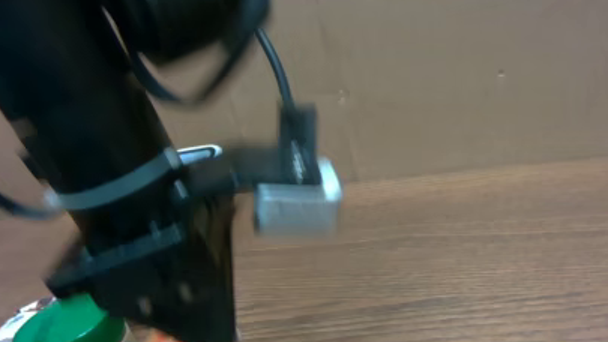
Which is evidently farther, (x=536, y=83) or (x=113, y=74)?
(x=536, y=83)

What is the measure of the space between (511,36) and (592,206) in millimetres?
206

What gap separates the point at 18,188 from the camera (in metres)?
0.886

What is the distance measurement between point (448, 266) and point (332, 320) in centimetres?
11.7

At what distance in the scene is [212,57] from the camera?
64.9 cm

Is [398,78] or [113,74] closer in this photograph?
[113,74]

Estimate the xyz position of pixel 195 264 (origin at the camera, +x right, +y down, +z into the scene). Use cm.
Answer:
(-4.8, 4.2, 22.2)

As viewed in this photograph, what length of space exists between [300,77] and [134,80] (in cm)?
42.0

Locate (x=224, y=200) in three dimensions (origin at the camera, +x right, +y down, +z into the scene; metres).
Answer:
(-0.040, 0.015, 0.253)

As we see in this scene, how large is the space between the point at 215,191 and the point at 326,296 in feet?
0.757

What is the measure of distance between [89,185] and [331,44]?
434 millimetres

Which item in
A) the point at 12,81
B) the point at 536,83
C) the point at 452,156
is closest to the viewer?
the point at 12,81

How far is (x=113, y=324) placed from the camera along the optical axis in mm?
338

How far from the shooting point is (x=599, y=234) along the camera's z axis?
0.413 m

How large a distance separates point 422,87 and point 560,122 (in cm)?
16.6

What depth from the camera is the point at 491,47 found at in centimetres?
54.1

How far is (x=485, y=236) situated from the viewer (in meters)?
0.457

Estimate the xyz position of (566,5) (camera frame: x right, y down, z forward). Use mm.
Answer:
(279, -176, 502)

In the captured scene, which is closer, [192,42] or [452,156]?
[192,42]

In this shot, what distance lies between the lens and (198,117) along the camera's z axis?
695 millimetres

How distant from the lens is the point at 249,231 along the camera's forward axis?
23.48 inches

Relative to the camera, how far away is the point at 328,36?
594mm

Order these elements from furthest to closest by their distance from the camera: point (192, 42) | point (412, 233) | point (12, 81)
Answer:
point (412, 233) → point (192, 42) → point (12, 81)
